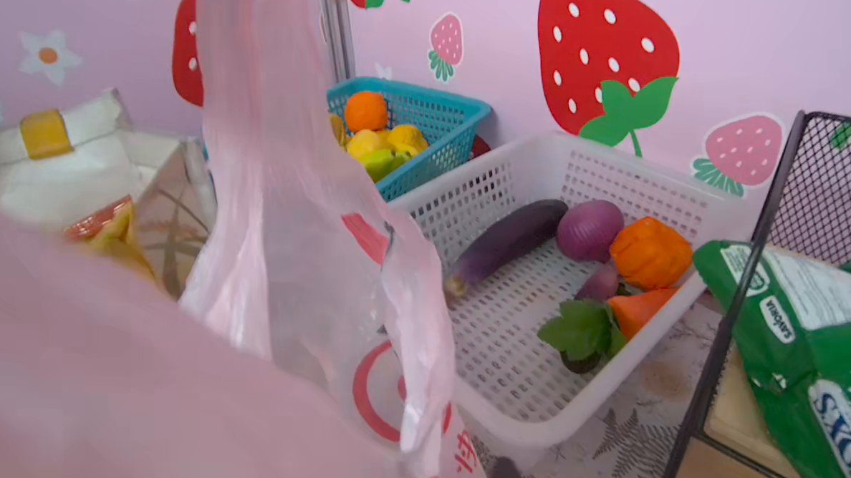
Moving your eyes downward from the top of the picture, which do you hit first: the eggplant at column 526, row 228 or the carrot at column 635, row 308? the eggplant
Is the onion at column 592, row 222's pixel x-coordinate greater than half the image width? yes
